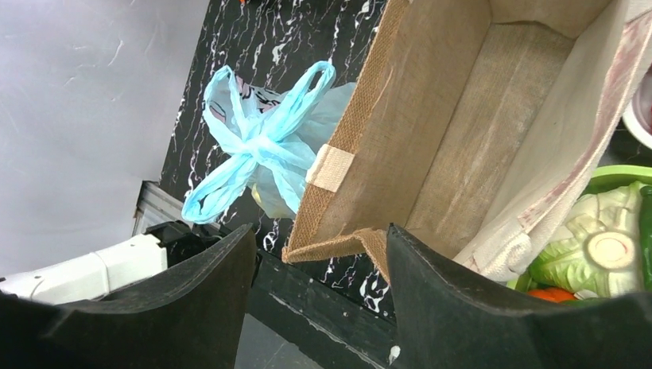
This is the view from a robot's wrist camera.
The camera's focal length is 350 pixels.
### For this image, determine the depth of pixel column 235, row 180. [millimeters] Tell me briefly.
Pixel column 235, row 180 appears at a camera distance of 366 mm.

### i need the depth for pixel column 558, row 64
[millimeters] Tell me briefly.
From where the picture was taken, pixel column 558, row 64 is about 410 mm away.

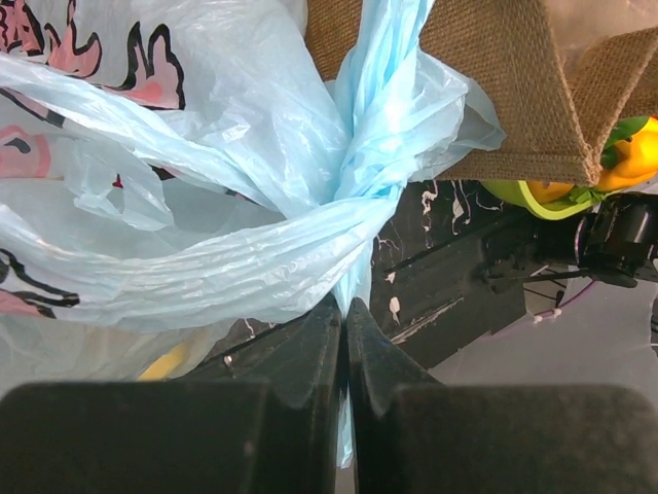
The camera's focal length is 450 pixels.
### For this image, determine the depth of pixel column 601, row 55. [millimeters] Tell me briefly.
Pixel column 601, row 55 appears at a camera distance of 184 mm.

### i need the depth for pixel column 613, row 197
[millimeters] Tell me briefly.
From where the picture was taken, pixel column 613, row 197 is about 429 mm away.

